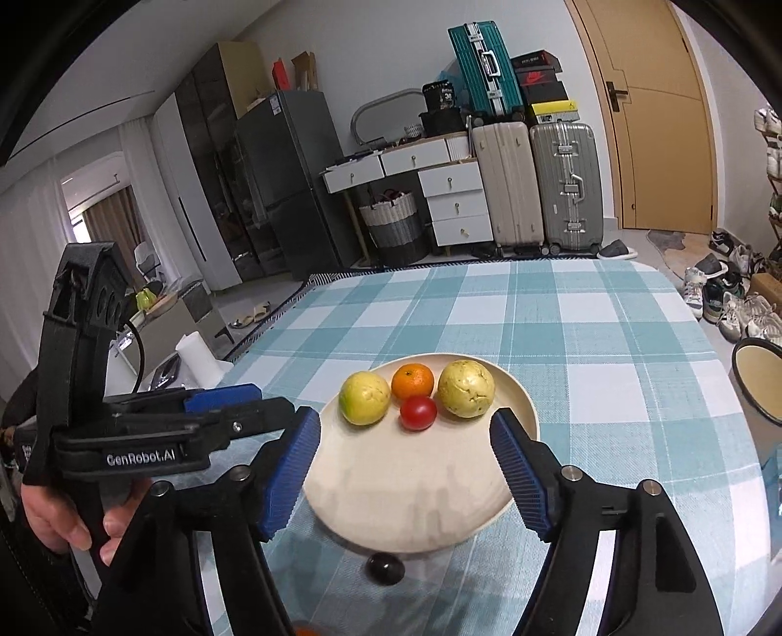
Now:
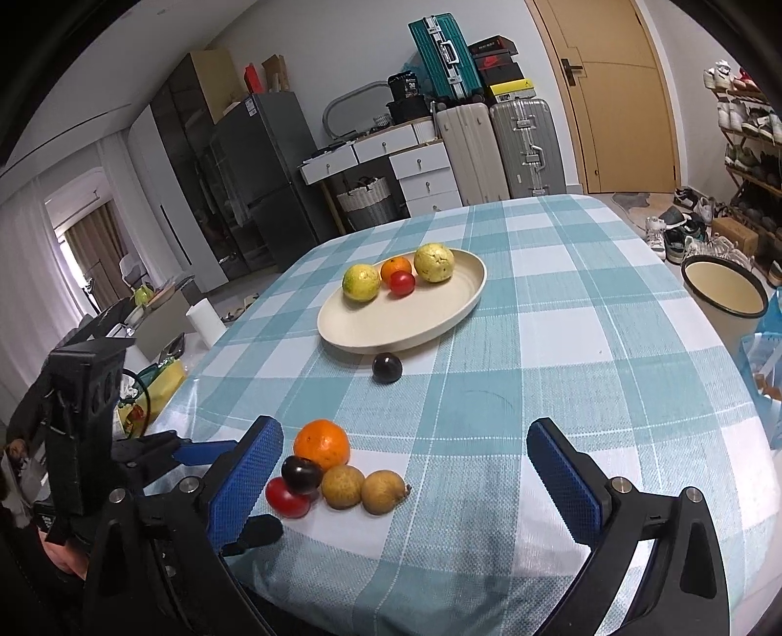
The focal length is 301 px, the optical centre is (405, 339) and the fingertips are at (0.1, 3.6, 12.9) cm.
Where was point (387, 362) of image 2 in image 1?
[386, 568]
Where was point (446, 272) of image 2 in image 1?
[482, 410]
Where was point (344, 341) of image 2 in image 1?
[336, 510]
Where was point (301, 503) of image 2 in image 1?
out of view
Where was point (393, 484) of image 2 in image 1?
out of view
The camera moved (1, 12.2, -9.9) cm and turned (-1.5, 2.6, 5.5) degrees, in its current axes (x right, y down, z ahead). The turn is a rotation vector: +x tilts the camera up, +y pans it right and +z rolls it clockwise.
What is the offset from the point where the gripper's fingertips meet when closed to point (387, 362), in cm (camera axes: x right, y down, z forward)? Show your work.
In image 1: (386, 568)
Lens distortion: too large to triangulate
Depth ≈ 24.4 cm
Right of the camera = (x − centre x) × depth / focal length = (387 − 405) × 24.4 / 301 = -1.5 cm
Down from the camera = (y − centre y) × depth / focal length = (362 − 339) × 24.4 / 301 = 1.9 cm
Offset = (right, down, depth) − fingertips = (-1.5, 1.9, 24.4) − (0.1, 3.6, 12.9) = (-1.6, -1.7, 11.5) cm
Between the fingers? no
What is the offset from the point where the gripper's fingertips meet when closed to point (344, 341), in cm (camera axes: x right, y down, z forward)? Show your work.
In image 1: (336, 510)
Lens distortion: too large to triangulate
Depth ≈ 31.2 cm
Right of the camera = (x − centre x) × depth / focal length = (344 − 405) × 31.2 / 301 = -6.3 cm
Down from the camera = (y − centre y) × depth / focal length = (341 − 339) × 31.2 / 301 = 0.2 cm
Offset = (right, down, depth) − fingertips = (-6.3, 0.2, 31.2) − (0.1, 3.6, 12.9) = (-6.4, -3.4, 18.3) cm
Between the fingers? no
